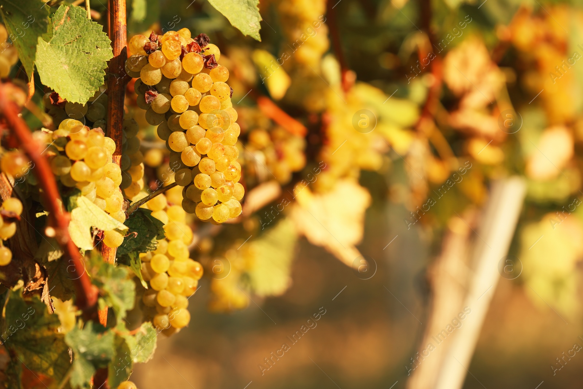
### Along its longest axis, how long is the ripe grape bunch at 192,117?
14.2 cm

### What is the direct line distance between the ripe grape bunch at 192,117 and the green grape leaf at 73,55?
10.5 cm

### Edge to edge, how wide is the green grape leaf at 73,55?
6.9 cm

### How far away does the ripe grape bunch at 192,117 sit from the point where this was shot?
45.6 cm

